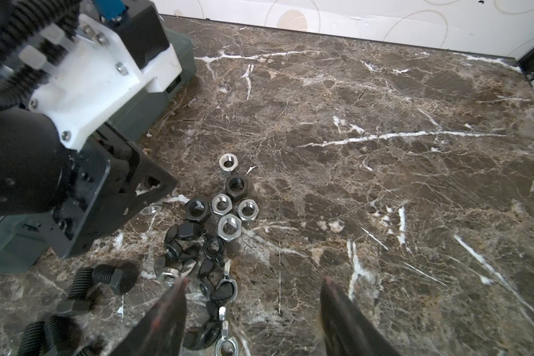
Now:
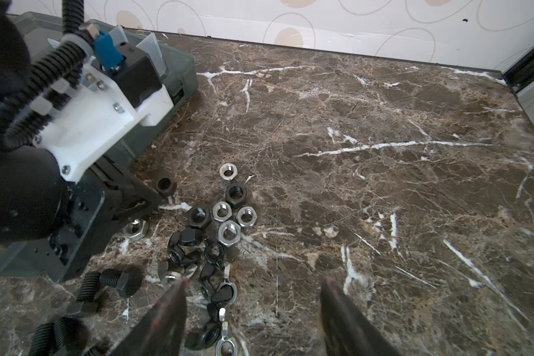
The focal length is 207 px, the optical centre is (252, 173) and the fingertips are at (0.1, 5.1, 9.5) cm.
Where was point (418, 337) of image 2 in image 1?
[427, 336]
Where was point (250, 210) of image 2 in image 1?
[252, 203]
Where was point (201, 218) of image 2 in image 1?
[199, 211]
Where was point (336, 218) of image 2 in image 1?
[342, 212]
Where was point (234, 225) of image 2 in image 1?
[235, 218]
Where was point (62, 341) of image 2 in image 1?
[53, 340]
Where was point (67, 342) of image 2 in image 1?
[58, 341]
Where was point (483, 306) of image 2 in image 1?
[494, 304]
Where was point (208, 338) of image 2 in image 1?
[208, 337]
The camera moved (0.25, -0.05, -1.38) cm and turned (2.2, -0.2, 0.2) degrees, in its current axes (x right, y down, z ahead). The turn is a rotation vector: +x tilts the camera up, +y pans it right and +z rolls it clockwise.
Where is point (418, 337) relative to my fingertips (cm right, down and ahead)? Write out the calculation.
Match in image 1: (427, 336)
Lens distortion: small
With the camera's turn undone = (427, 336) rotated by (-2.2, 0.2, -0.2) degrees = (434, 349)
Shift in x = 434 - 418 = 16 px
Pixels from centre = 434 - 252 = 182 px
Depth = (focal length * move right - pixels from centre * move ahead) / shift = (207 * 0.25 - 182 * (-1.38)) / 16 = (51.75 - (-251.16)) / 16 = 302.91 / 16 = 18.9 cm
Right of the camera ~ 15.2 cm
Down from the camera ~ 13.9 cm
From the fingertips = (right, down, depth) - fingertips = (15.2, 13.9, 18.9) - (0.1, 5.1, 9.5) = (15.1, 8.8, 9.4) cm
If I closed now, would that point be between the fingertips? no
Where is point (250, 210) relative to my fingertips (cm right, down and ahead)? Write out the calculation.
Match in image 1: (252, 203)
Lens distortion: small
With the camera's turn undone = (252, 203) rotated by (-2.2, 0.2, -0.2) degrees = (253, 211)
Shift in x = 253 - 250 = 3 px, too small to triangulate
Depth ~ 23.0 cm
Right of the camera ~ -0.2 cm
Down from the camera ~ 3.8 cm
From the fingertips = (right, down, depth) - fingertips = (-0.2, 3.8, 23.0) - (0.1, 5.1, 9.5) = (-0.3, -1.3, 13.5) cm
If I closed now, would that point be between the fingertips? no
